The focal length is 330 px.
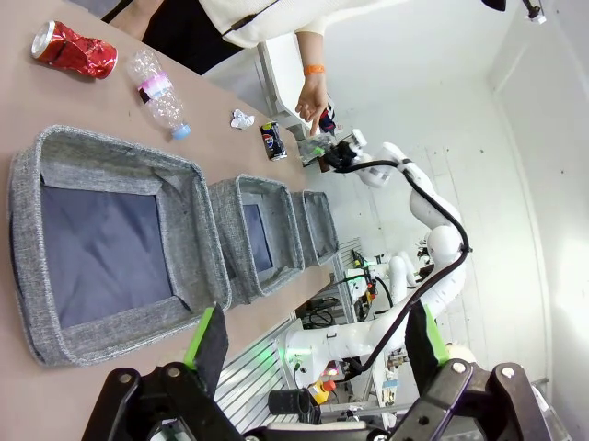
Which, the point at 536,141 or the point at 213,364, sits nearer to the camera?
the point at 213,364

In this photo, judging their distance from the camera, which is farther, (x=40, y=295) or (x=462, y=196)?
(x=462, y=196)

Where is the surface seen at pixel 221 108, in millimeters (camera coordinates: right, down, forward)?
(-185, -281, 757)

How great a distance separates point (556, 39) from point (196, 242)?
2552 mm

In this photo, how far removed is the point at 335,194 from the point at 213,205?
3.345 metres

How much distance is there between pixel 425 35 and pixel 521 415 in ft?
9.794

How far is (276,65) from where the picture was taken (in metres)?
1.356

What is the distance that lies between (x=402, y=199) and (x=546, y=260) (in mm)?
1820

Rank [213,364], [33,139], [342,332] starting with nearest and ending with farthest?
[213,364], [33,139], [342,332]

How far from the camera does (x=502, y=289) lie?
3254 millimetres

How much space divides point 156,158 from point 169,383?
0.365m

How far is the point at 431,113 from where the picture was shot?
3.425 m

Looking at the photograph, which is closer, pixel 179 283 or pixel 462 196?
pixel 179 283

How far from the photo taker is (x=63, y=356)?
0.715 ft

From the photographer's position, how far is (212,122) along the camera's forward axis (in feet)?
2.295

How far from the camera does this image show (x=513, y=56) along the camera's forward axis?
2.281 m

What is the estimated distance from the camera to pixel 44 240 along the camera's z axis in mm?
282

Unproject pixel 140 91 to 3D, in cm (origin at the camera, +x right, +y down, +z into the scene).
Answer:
(-25.8, -21.9, 47.4)

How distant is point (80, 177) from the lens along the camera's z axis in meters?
0.343

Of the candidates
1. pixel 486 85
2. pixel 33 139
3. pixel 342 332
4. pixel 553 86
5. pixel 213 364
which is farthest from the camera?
pixel 486 85

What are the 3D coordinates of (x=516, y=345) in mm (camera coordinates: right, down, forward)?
(2608, 1443, 3203)

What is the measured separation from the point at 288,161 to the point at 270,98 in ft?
1.218

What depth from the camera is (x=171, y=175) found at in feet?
1.547
